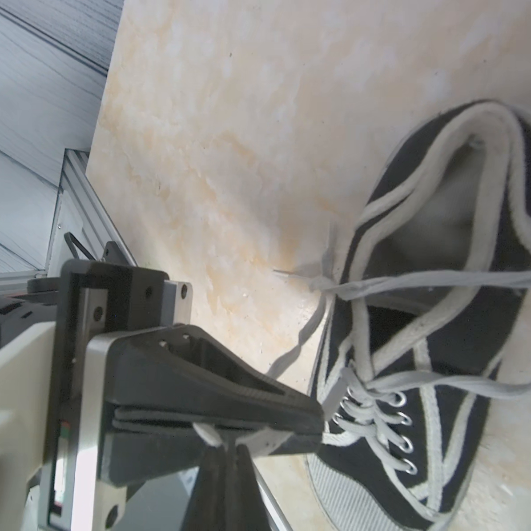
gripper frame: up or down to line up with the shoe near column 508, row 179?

Move the gripper up.

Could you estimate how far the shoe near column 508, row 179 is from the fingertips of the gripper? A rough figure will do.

Estimated at 5 inches.

